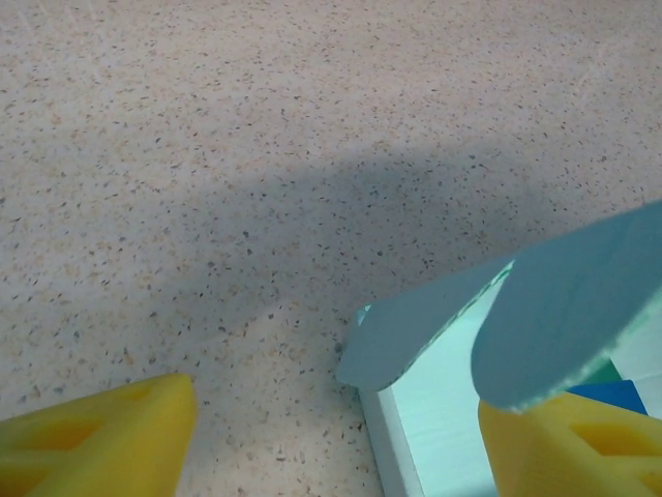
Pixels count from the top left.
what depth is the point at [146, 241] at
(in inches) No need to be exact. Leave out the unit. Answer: 9
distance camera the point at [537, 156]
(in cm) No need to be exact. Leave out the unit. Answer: 30
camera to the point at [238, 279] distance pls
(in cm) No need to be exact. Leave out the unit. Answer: 22
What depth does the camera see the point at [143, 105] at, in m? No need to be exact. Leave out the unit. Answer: 0.27
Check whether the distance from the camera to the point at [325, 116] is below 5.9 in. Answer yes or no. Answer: No.
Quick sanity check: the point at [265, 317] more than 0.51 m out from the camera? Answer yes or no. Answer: No.
